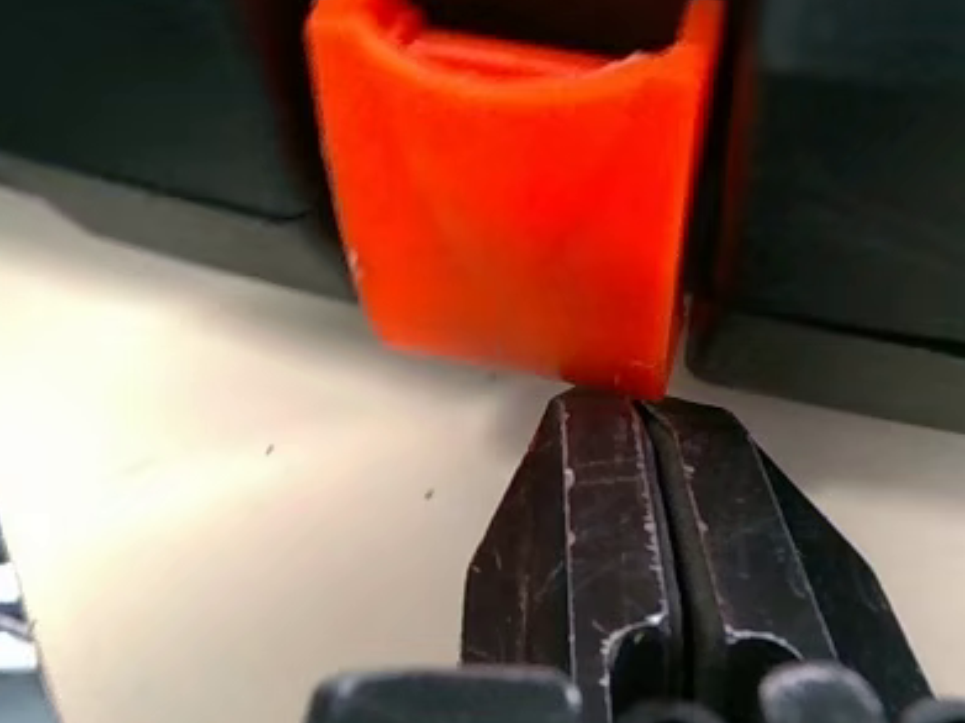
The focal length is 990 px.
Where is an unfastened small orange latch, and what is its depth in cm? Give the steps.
Location: (512, 178)
Endpoints: (323, 146), (690, 199)
Size in pixels = sqrt((690 - 323)^2 + (199 - 146)^2) = 371 px
Real size: about 2.6 cm
Depth = focal length * real size / size in pixels = 990 * 2.6 / 371 = 6.9 cm
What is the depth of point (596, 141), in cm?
6.2
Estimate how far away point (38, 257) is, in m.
0.122
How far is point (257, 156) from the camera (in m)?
0.075
